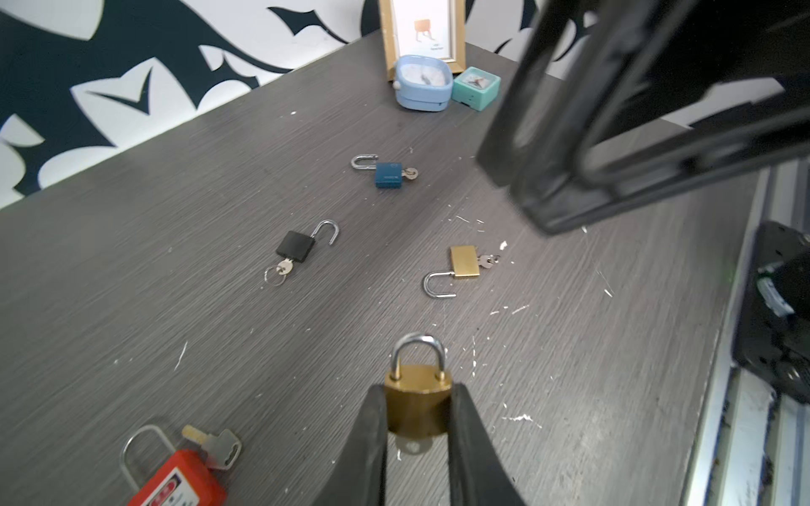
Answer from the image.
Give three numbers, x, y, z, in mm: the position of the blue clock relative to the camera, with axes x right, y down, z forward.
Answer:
(12, -249, 456)
